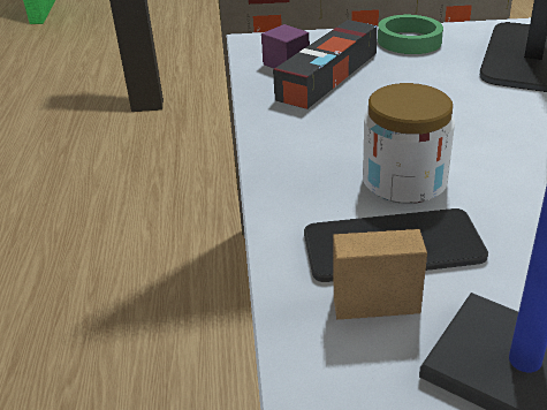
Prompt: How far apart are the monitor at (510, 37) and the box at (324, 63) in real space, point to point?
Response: 33.0cm

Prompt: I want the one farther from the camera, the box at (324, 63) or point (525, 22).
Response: point (525, 22)

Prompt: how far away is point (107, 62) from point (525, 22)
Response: 186.2cm

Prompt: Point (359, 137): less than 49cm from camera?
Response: no

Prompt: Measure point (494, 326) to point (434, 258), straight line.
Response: 9.3cm

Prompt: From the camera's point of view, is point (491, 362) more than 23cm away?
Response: yes

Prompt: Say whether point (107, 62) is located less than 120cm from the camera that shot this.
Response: no

